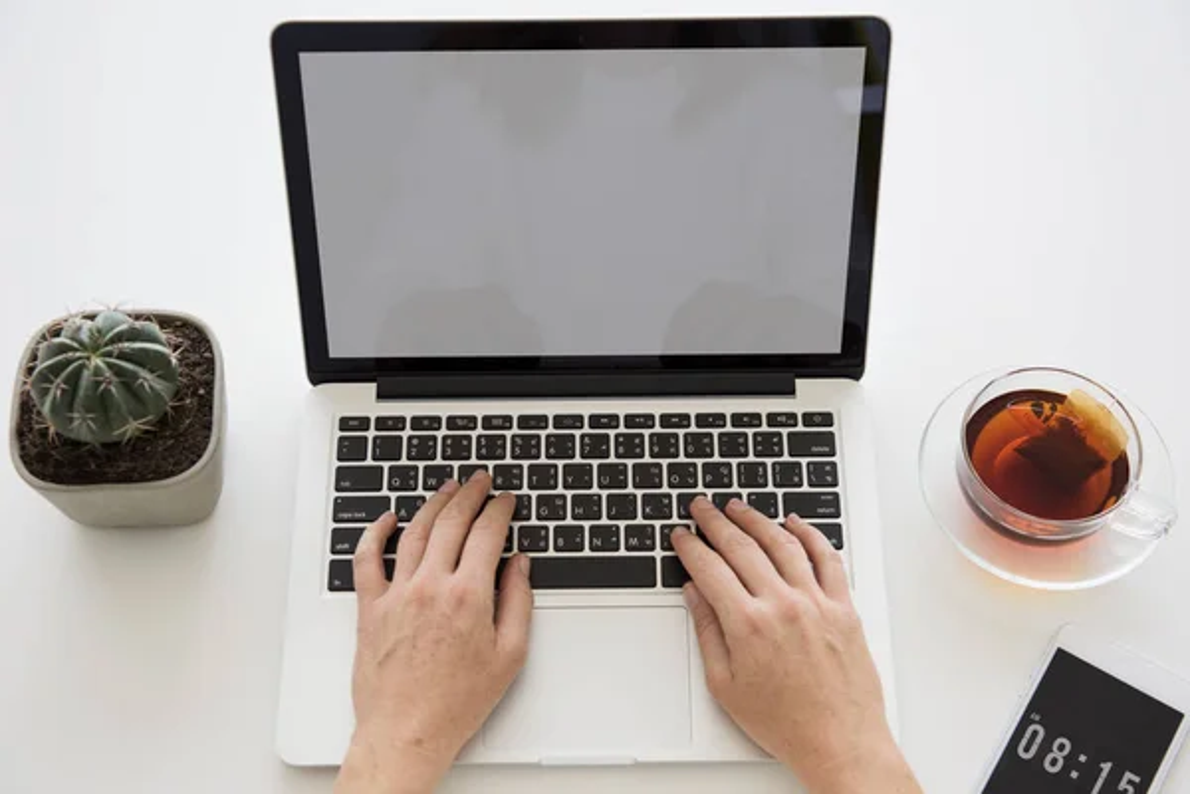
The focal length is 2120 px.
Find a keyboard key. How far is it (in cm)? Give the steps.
Position in the image: (594, 572)
Edges: (530, 574), (655, 572)
Span in the image = sqrt((655 - 530)^2 + (574 - 572)^2) = 125 px
True span ≈ 6.6 cm
Depth = focal length * true span / span in the image = 2120 * 6.6 / 125 = 111.9 cm
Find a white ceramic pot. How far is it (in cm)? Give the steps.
Position in the image: (137, 495)
Edges: (20, 475), (221, 459)
Span in the image = sqrt((221 - 20)^2 + (475 - 459)^2) = 202 px
True span ≈ 10.5 cm
Depth = focal length * true span / span in the image = 2120 * 10.5 / 202 = 110.2 cm
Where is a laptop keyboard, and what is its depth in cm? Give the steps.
Position in the image: (586, 483)
Edges: (336, 487), (835, 479)
Span in the image = sqrt((835 - 336)^2 + (487 - 479)^2) = 499 px
True span ≈ 26.8 cm
Depth = focal length * true span / span in the image = 2120 * 26.8 / 499 = 113.9 cm
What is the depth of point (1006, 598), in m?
1.136
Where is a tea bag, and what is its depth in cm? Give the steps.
Position in the image: (1075, 441)
Edges: (1038, 469), (1111, 413)
Span in the image = sqrt((1111 - 1038)^2 + (469 - 413)^2) = 92 px
True span ≈ 4.9 cm
Depth = focal length * true span / span in the image = 2120 * 4.9 / 92 = 112.9 cm
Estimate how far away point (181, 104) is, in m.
1.282
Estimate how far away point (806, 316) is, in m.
1.141
